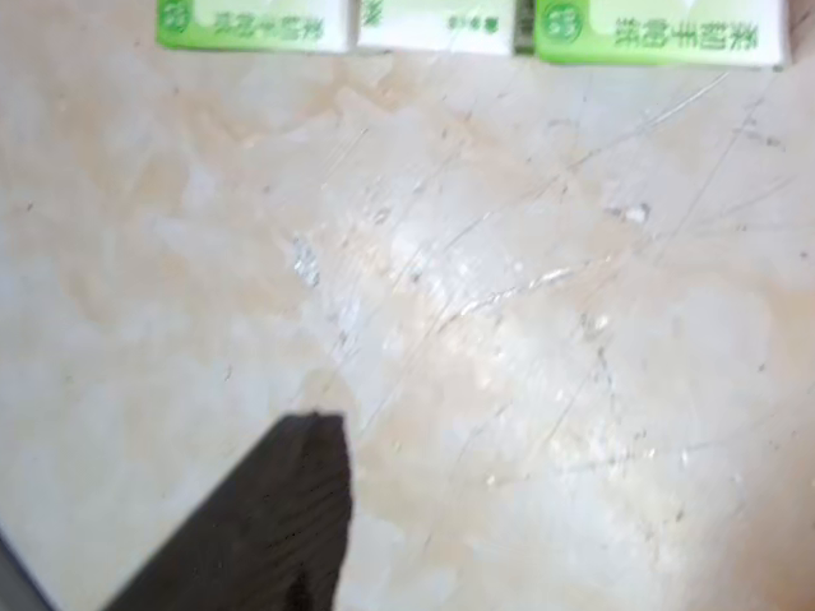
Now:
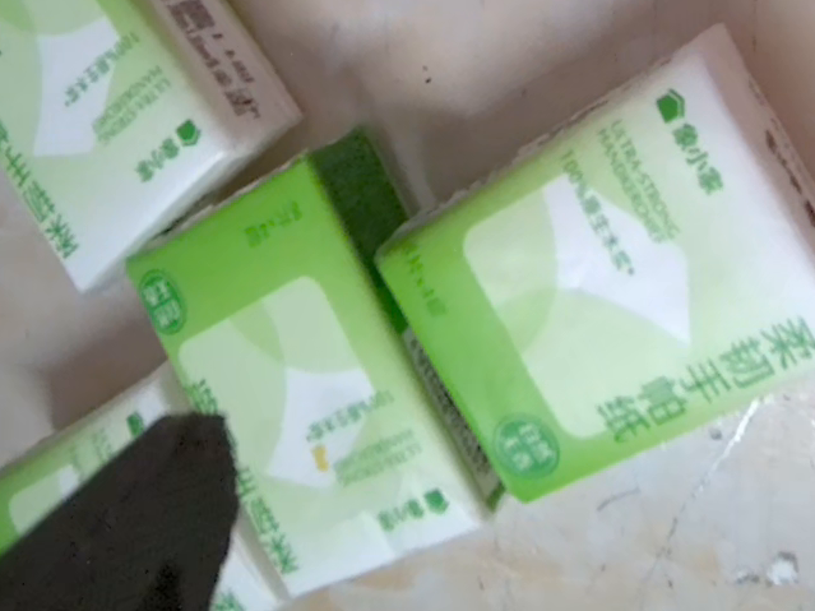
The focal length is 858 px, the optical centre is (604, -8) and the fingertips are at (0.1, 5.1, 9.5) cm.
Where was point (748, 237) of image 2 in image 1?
out of view
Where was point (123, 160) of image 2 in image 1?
out of view
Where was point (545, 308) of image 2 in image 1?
out of view
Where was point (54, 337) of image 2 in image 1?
out of view
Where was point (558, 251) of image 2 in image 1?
out of view
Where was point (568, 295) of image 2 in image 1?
out of view
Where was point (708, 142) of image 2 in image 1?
out of view
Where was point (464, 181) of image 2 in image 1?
out of view
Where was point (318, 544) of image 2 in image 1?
[400, 16]
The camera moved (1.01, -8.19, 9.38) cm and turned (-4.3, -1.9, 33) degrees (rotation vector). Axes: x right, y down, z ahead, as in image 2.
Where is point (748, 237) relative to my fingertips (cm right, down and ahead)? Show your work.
In image 1: out of view, so can't triangulate
Depth ≈ 13.5 cm
Right of the camera ≈ 2.3 cm
Down from the camera ≈ 3.6 cm
Offset = (right, down, depth) - fingertips = (2.3, 3.6, 13.5) - (0.1, 5.1, 9.5) = (2.2, -1.5, 4.0) cm
Between the fingers? no
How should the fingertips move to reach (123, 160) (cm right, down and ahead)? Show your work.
In image 1: out of view, so can't triangulate
Depth ≈ 16.9 cm
Right of the camera ≈ -9.5 cm
Down from the camera ≈ 3.1 cm
Offset = (right, down, depth) - fingertips = (-9.5, 3.1, 16.9) - (0.1, 5.1, 9.5) = (-9.6, -2.0, 7.4) cm
Between the fingers? no
